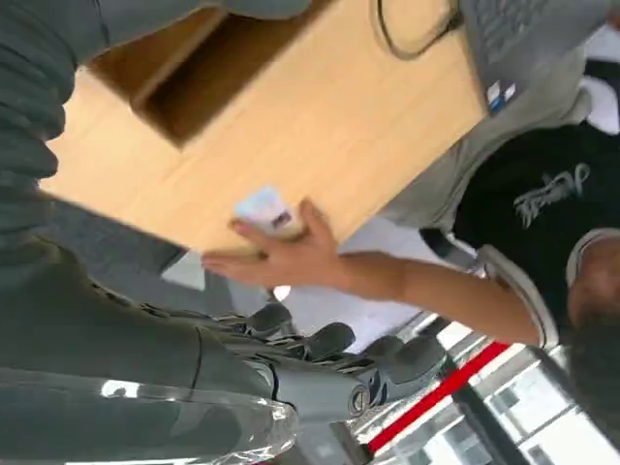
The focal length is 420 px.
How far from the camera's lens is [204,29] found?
218 millimetres

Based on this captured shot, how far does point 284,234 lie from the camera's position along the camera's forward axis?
58.2cm

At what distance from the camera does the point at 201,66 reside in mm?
259

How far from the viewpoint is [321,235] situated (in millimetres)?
565

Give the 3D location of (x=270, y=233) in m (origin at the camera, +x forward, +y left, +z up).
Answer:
(0.566, 0.051, -0.002)

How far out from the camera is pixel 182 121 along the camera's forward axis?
0.25m

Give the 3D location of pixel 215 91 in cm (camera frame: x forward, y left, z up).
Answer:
(24.1, 5.3, 8.0)

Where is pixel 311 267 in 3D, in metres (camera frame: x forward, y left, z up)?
(0.574, -0.003, -0.048)

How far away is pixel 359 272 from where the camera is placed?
1.931ft

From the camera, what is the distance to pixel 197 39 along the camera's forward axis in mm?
220

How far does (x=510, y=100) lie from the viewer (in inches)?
22.99

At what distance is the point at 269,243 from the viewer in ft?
1.81
